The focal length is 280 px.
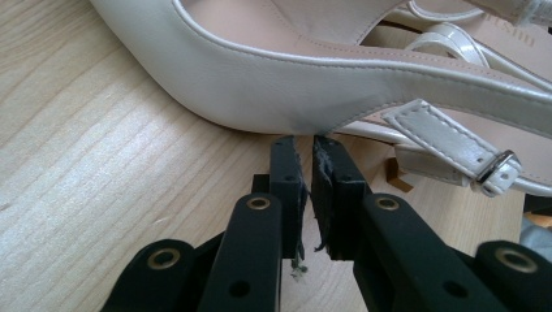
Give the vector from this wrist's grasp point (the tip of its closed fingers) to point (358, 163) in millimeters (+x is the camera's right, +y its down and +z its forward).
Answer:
(35, 2, 41)

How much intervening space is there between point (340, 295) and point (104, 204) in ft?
0.339

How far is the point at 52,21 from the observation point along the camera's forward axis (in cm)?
11.0

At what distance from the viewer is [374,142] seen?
163 mm

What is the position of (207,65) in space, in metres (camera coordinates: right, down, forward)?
(-0.024, -0.031, 0.097)

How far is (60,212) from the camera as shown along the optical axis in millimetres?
93

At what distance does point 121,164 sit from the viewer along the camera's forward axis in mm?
105

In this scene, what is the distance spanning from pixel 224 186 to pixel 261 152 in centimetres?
2.4

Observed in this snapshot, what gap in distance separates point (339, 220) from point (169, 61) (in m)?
0.080

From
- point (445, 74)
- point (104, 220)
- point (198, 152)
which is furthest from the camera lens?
point (198, 152)

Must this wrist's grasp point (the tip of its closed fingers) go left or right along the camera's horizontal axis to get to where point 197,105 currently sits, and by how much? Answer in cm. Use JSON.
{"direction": "left", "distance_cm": 4.1}

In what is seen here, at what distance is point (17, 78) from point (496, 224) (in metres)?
0.266

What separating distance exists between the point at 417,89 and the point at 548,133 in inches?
1.23

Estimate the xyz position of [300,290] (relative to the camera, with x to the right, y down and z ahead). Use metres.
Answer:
(0.010, 0.057, 0.119)

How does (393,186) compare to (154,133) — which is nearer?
(154,133)

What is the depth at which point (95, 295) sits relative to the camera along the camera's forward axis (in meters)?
0.090

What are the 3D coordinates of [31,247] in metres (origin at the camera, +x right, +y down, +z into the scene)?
(-0.076, 0.028, 0.087)

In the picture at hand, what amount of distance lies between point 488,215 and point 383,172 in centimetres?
9.2

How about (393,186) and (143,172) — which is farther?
(393,186)

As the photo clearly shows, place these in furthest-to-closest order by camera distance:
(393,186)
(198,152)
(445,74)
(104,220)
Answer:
(393,186), (198,152), (104,220), (445,74)

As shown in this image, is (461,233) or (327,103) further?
(461,233)

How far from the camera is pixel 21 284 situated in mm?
84

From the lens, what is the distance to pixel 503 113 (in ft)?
0.222

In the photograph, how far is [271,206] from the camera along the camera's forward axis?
0.069m

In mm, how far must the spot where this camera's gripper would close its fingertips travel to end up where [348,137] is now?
55

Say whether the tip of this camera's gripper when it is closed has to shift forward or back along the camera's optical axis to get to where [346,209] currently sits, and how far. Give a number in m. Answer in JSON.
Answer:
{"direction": "back", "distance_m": 0.034}

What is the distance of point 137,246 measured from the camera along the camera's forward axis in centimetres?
9.9
